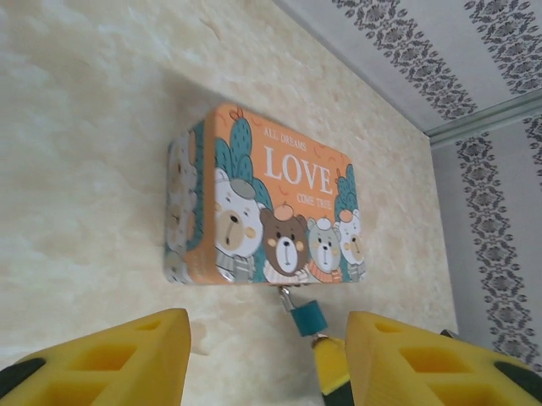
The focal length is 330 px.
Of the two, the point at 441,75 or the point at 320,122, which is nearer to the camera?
the point at 320,122

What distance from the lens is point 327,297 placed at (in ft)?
1.269

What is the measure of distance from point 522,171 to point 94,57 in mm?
785

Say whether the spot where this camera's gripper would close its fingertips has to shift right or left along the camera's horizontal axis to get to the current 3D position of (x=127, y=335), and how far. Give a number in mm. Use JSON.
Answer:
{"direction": "left", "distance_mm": 32}

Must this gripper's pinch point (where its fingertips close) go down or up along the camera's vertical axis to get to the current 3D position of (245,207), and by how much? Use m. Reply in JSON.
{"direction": "up", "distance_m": 0.033}

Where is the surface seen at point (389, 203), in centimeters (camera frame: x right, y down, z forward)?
(20.5, -0.4, 55.2)

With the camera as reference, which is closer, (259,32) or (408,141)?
(259,32)

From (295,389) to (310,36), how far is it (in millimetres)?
467

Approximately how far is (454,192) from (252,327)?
65.7cm

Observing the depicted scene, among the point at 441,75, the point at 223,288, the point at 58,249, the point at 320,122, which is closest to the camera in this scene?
the point at 58,249

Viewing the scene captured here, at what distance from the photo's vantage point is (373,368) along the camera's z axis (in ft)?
0.239

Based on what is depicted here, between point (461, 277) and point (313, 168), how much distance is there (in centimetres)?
58.6

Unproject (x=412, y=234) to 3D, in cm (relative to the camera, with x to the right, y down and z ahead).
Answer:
(25.8, 5.1, 58.5)

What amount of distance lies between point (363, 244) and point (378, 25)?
1.168 ft

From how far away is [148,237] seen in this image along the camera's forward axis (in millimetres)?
255

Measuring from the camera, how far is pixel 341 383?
0.826 ft

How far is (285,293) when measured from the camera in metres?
0.319

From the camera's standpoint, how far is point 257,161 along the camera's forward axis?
0.821 feet

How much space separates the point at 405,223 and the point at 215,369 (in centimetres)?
43.0

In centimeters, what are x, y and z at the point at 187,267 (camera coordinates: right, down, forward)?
(-5.4, 4.3, 23.0)

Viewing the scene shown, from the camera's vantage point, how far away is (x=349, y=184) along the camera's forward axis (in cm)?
33.6

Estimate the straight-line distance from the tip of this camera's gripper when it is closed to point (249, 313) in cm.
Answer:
22.0

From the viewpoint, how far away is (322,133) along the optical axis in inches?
18.00

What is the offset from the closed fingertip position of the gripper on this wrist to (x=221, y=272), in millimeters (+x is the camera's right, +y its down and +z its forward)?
(-28, 7, 112)

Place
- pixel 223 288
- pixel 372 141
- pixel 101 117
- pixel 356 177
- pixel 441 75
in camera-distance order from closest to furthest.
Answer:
pixel 101 117
pixel 223 288
pixel 356 177
pixel 372 141
pixel 441 75

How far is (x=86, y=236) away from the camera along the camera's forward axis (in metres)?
0.225

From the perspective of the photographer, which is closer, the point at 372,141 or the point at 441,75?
the point at 372,141
